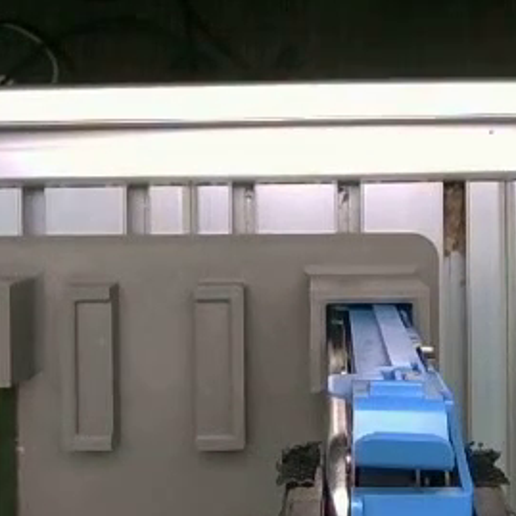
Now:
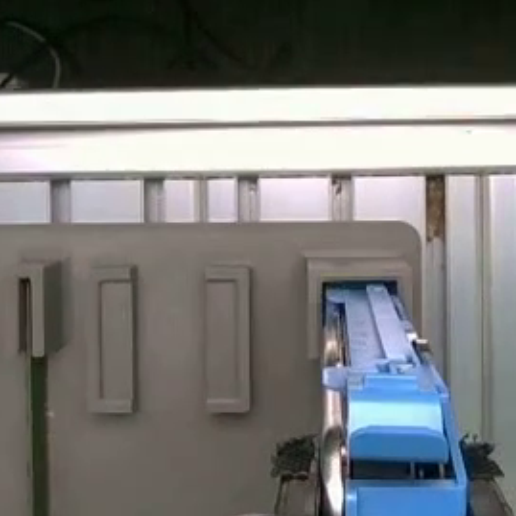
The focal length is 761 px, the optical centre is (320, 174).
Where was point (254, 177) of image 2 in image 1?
[250, 183]
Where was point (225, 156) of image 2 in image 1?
[219, 160]
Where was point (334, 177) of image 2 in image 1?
[340, 183]
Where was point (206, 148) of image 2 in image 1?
[197, 151]
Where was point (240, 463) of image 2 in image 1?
[234, 506]
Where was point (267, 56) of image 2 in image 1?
[270, 58]
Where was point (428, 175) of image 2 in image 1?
[446, 181]
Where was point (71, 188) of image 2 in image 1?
[46, 196]
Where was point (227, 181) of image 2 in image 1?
[220, 188]
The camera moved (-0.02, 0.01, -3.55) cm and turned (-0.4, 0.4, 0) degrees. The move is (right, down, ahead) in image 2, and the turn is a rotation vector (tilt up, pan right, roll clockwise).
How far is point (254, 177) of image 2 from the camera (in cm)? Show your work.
In image 1: (250, 183)
Lens distortion: small
With the camera's turn undone = (250, 183) rotated by (0.4, -0.4, 0) degrees = (245, 178)
Disparity in x = 245 - 254 = -9 px, too small to triangulate
Depth ≈ 32.4 cm
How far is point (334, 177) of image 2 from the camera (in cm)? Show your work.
In image 1: (340, 183)
Lens distortion: small
With the camera's turn undone = (340, 183) rotated by (0.4, -0.4, 0) degrees = (335, 178)
Disparity in x = 335 - 334 = 1 px, too small to triangulate
Depth ≈ 32.4 cm
